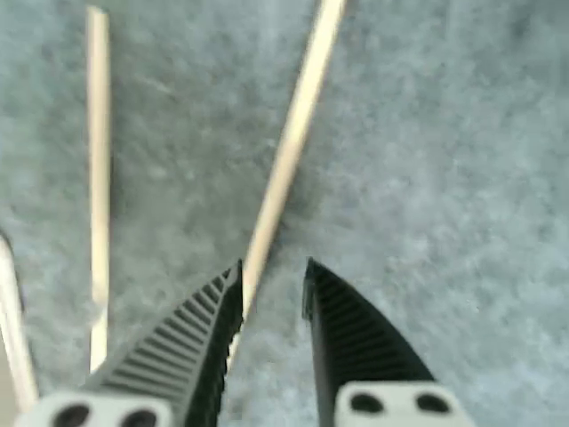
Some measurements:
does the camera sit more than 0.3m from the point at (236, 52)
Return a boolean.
false
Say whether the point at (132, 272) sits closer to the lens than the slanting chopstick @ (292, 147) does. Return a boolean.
false
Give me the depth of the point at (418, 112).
I'd estimate 0.127m.
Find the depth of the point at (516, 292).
About 0.147m from the camera.
